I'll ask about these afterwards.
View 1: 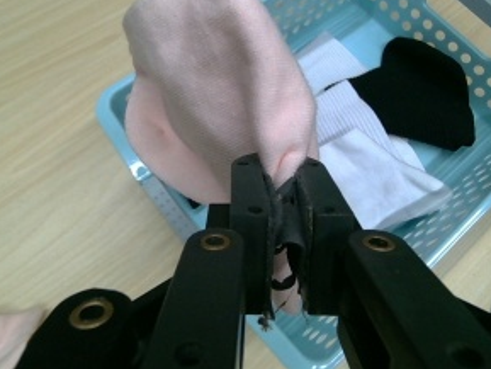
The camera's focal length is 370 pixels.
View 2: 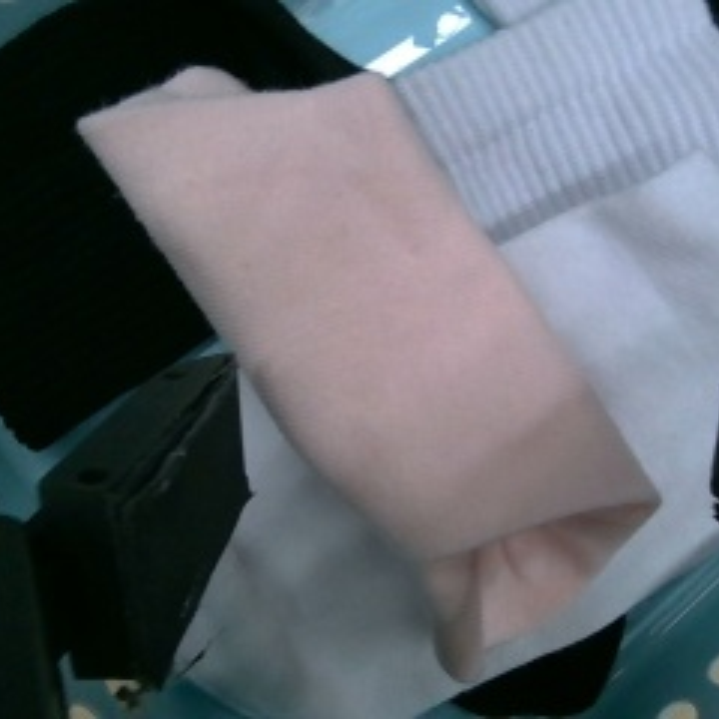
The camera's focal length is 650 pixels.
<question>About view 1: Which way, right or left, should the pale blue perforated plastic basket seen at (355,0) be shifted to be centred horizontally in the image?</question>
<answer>Left</answer>
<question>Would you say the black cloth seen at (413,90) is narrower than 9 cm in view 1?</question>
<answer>No</answer>
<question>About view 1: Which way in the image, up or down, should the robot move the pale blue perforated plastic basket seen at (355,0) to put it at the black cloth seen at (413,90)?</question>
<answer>Down</answer>
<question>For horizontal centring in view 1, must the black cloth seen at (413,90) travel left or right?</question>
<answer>Left</answer>
